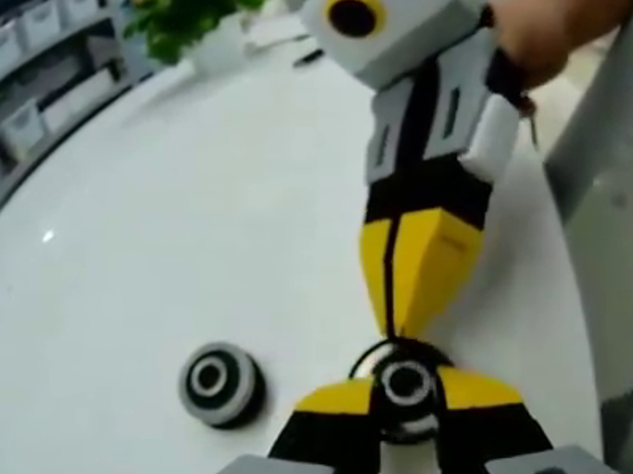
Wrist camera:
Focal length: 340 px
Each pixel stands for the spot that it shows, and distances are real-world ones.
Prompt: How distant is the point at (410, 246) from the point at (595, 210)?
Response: 6.5 inches.

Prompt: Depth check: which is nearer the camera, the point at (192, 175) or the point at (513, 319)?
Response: The point at (513, 319).

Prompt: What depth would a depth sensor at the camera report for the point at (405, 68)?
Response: 6.0 inches.

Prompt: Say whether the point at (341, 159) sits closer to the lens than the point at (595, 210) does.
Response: Nope.

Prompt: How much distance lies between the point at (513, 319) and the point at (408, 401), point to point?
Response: 2.8 inches.

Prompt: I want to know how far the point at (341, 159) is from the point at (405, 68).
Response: 5.3 inches.

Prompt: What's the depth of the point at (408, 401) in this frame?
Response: 4.4 inches.

